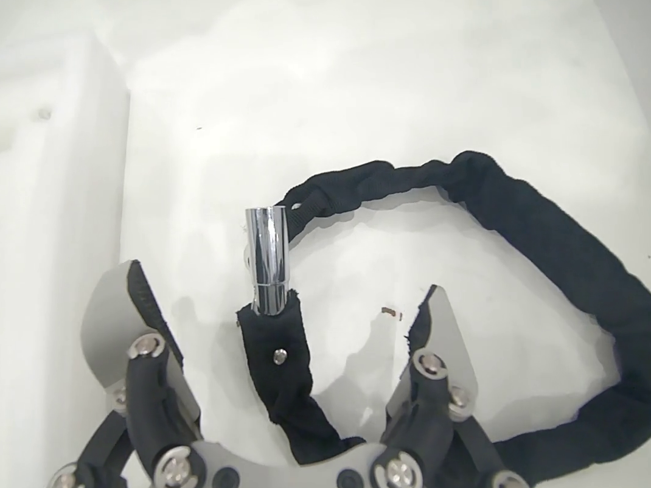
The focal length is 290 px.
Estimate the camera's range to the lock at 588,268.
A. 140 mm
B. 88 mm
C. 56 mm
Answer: A
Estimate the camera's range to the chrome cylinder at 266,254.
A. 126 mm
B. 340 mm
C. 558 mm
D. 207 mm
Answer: A
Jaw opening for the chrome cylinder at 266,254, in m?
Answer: 0.018 m
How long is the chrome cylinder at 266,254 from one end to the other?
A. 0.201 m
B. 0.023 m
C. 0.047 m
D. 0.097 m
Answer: C
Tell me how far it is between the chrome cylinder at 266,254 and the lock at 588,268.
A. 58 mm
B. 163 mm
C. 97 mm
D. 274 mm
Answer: B
